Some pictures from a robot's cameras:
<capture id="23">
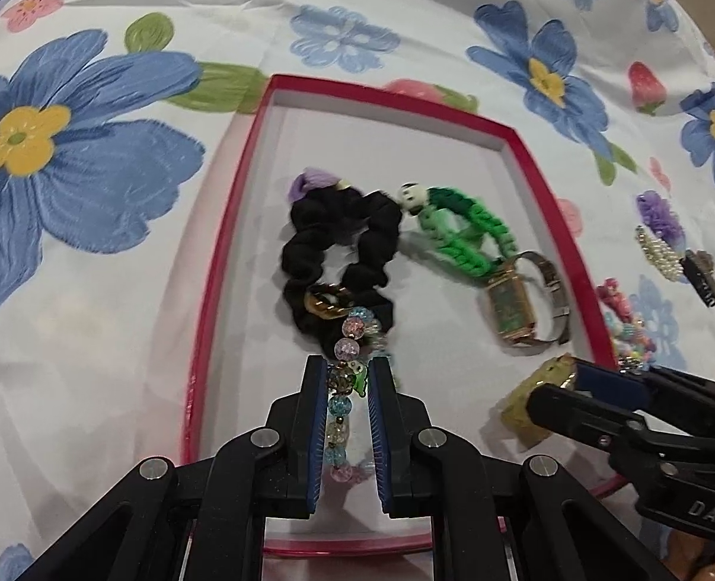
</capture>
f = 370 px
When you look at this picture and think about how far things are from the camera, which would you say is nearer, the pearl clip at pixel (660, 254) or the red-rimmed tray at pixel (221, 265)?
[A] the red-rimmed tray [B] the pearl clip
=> [A]
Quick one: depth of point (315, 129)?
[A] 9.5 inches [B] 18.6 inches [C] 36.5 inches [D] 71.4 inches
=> [A]
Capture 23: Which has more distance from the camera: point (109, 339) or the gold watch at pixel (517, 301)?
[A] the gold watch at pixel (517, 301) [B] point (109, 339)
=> [A]
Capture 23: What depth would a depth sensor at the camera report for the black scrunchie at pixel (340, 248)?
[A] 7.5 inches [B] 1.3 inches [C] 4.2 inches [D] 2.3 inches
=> [A]
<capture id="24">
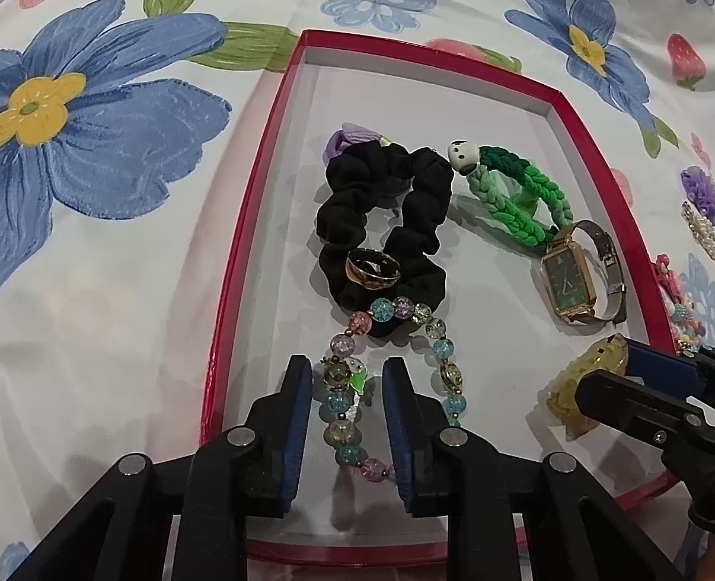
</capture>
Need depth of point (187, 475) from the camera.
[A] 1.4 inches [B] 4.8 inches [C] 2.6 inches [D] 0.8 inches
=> [C]
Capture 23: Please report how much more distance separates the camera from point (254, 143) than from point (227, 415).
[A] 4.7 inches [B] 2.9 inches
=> [B]
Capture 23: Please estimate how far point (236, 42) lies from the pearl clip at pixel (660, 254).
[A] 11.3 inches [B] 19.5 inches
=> [B]
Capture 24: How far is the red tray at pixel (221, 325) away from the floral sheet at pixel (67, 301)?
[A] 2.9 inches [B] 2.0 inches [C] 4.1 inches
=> [A]
